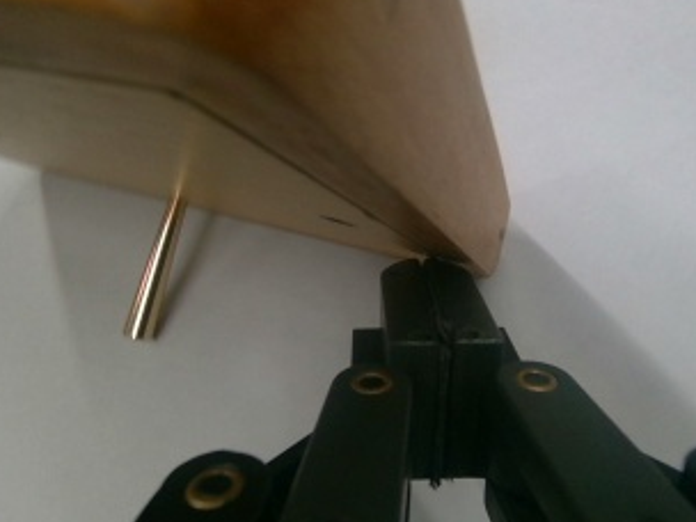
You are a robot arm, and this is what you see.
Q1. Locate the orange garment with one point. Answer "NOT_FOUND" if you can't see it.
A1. NOT_FOUND

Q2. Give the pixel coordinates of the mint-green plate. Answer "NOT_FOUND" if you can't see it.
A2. NOT_FOUND

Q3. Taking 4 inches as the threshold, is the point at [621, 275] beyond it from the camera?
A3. Yes

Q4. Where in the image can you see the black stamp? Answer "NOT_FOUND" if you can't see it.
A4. NOT_FOUND

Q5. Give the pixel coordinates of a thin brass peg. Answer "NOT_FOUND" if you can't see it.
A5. [156, 278]

